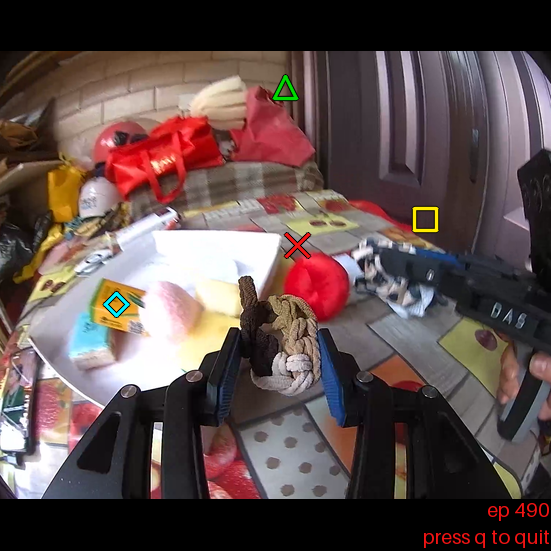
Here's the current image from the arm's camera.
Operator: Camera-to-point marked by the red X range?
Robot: Roughly 39.7 cm from the viewpoint.
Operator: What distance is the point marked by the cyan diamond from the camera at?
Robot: About 17.8 cm from the camera.
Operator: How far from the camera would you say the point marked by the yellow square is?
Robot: 64.3 cm, roughly.
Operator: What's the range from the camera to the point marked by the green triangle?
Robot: Depth: 86.8 cm.
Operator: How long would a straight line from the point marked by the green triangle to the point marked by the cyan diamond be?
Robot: About 123.3 cm.
